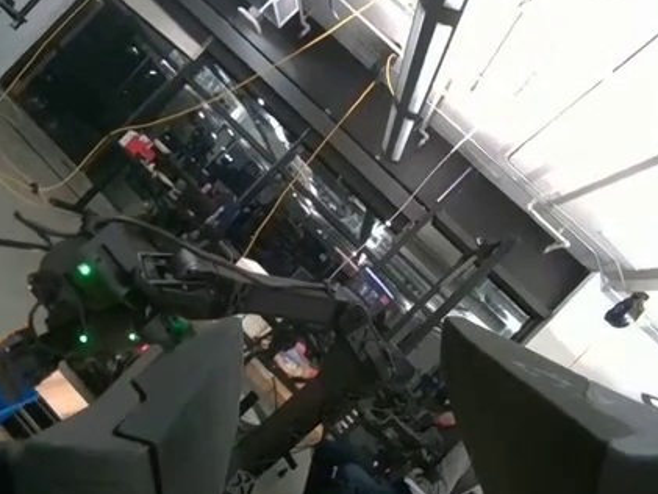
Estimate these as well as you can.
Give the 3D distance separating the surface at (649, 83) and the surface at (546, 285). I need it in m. The vector from the surface at (649, 83) to the surface at (546, 285) has a length of 2.32 m.
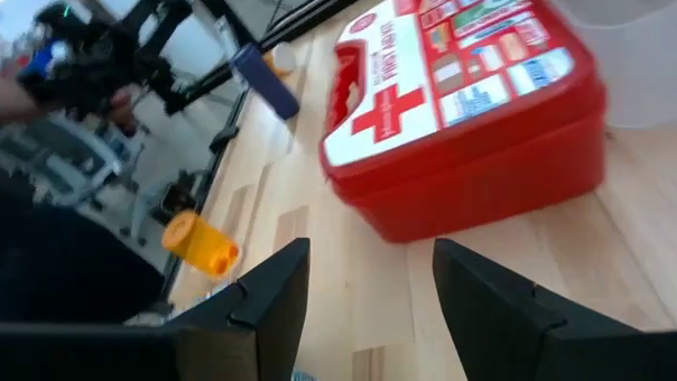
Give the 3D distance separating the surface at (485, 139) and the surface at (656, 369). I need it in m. The vector from the surface at (485, 139) to the surface at (656, 369) has a length of 0.16 m.
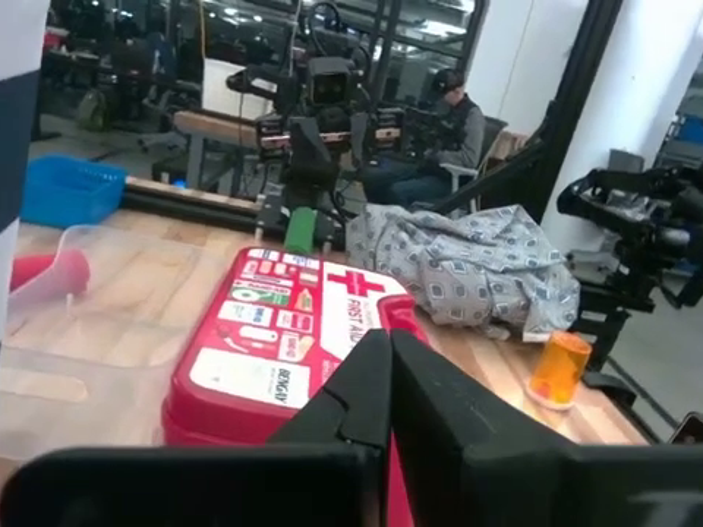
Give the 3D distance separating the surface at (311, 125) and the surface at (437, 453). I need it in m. The vector from the surface at (311, 125) to the surface at (437, 453) has a length of 0.52 m.
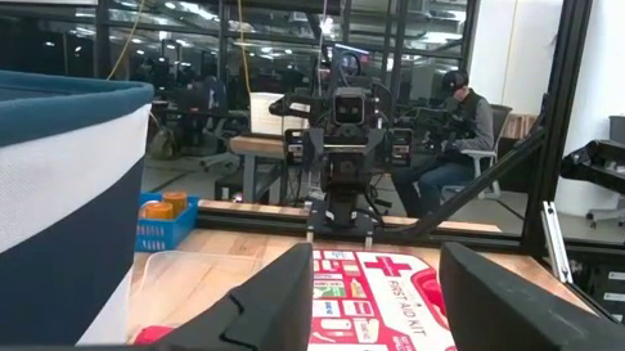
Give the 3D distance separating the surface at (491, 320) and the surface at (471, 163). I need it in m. The vector from the surface at (491, 320) to the surface at (471, 163) has a length of 3.06 m.
